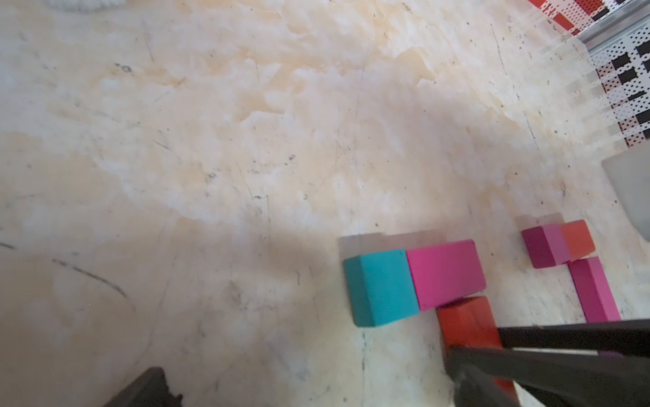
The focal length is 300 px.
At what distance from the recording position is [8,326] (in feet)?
0.260

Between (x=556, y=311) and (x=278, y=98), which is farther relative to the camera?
(x=556, y=311)

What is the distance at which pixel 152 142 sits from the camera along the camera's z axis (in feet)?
0.380

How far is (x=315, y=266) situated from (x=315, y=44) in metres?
0.125

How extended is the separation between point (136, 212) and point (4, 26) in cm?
7.5

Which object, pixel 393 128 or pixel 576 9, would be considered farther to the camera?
pixel 576 9

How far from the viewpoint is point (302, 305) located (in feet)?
0.428

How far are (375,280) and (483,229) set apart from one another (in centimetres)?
12.8

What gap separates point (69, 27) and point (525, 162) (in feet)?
1.114

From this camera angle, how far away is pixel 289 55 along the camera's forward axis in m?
0.170

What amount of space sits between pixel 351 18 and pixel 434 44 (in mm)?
92

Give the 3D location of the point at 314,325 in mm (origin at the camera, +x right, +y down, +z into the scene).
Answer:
(-5, 50, 130)

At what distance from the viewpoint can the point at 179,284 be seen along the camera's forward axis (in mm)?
106

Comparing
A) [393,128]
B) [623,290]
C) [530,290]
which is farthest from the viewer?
[623,290]

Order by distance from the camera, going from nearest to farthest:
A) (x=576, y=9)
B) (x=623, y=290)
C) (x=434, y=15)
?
(x=434, y=15) < (x=623, y=290) < (x=576, y=9)

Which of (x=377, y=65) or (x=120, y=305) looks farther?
(x=377, y=65)

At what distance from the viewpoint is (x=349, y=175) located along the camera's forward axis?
168 millimetres

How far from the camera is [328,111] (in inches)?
6.84

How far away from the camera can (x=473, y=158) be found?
24.6 centimetres

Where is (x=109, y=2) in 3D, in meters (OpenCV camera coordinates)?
(-0.085, -0.074, 0.115)

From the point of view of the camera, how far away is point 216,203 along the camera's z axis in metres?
0.123

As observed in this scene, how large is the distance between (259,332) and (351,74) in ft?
0.501

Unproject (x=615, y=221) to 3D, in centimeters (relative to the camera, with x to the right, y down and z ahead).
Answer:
(35.1, 2.1, 38.5)
